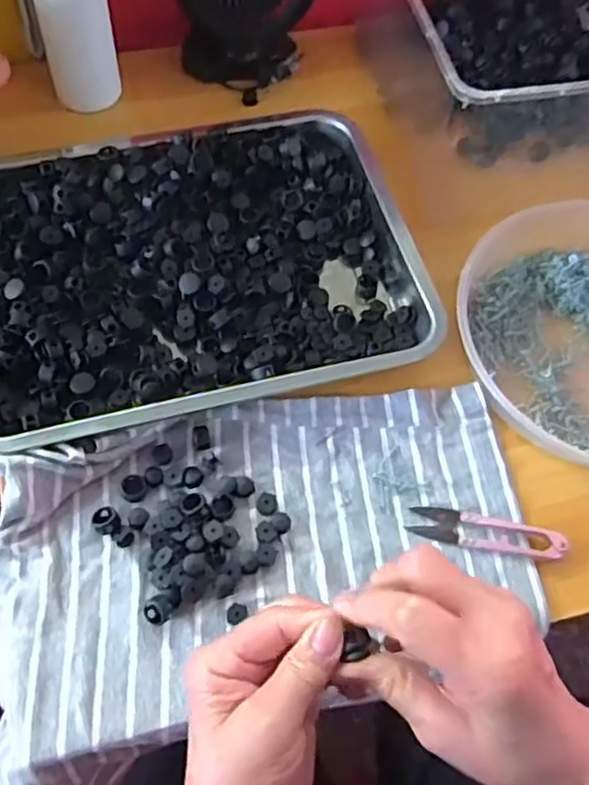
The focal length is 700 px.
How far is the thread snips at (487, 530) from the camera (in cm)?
46.7
